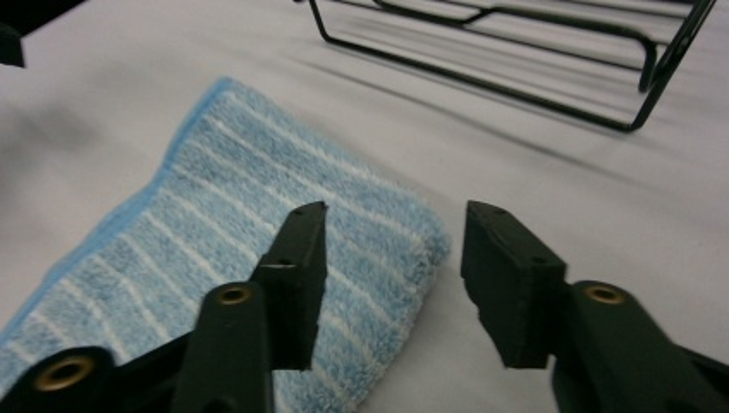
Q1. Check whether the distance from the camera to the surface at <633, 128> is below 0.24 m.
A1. Yes

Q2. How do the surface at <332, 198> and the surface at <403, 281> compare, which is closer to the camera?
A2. The surface at <403, 281>

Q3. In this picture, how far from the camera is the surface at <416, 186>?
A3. Approx. 0.175 m

